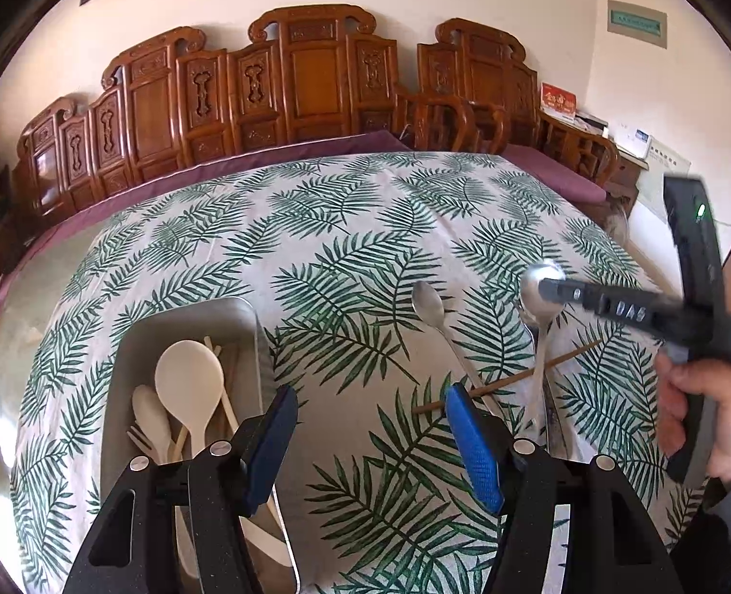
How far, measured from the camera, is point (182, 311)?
199mm

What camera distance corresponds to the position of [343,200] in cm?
42.3

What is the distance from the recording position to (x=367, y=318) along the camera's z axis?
0.264 metres

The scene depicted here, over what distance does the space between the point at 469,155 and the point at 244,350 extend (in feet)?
2.194

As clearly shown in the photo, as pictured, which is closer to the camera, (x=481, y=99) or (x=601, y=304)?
(x=601, y=304)

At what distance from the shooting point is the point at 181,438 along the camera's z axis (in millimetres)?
167

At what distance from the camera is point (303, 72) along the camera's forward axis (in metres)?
0.931

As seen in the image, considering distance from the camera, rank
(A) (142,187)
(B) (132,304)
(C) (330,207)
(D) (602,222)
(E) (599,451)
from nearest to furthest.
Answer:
1. (E) (599,451)
2. (B) (132,304)
3. (C) (330,207)
4. (A) (142,187)
5. (D) (602,222)

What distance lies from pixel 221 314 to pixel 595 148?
152.7 centimetres

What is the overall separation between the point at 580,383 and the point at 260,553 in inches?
11.33

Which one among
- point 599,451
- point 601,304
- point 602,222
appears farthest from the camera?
point 602,222

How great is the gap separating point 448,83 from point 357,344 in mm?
1368

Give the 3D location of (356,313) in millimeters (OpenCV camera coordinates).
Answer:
(-8, 15, 269)

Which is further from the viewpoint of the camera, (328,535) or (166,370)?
(166,370)

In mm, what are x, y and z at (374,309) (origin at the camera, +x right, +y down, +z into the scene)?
(8, 11, 273)

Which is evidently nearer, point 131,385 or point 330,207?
point 131,385

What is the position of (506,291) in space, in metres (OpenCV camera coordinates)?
(0.151, -0.007, 0.293)

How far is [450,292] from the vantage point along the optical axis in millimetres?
291

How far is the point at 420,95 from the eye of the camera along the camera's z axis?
2.803 feet

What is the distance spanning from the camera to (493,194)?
47.4 cm

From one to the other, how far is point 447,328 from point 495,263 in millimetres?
128

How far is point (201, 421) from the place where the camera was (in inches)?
6.73
